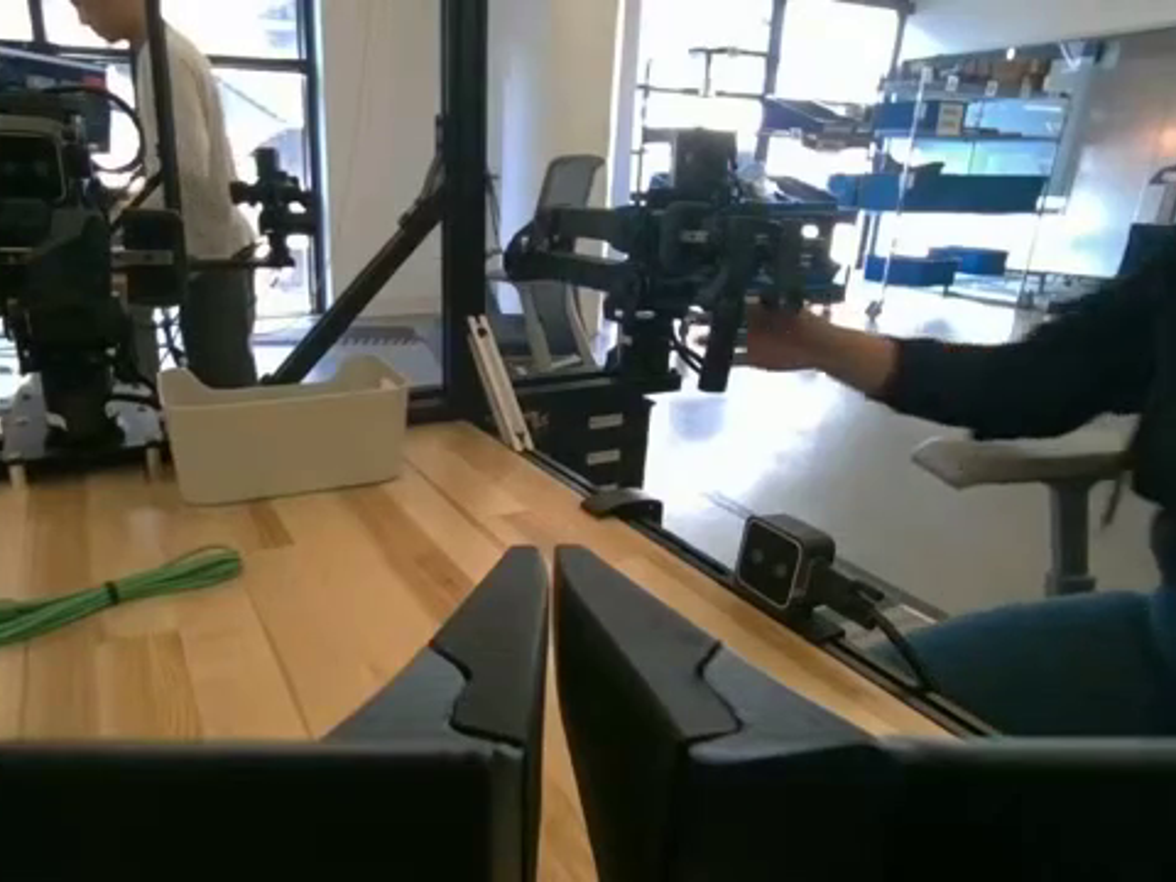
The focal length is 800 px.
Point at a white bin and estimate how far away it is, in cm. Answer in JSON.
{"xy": [268, 439], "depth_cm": 61.5}
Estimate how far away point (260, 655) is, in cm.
43.1
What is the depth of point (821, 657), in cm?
43.3
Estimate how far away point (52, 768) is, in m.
0.035
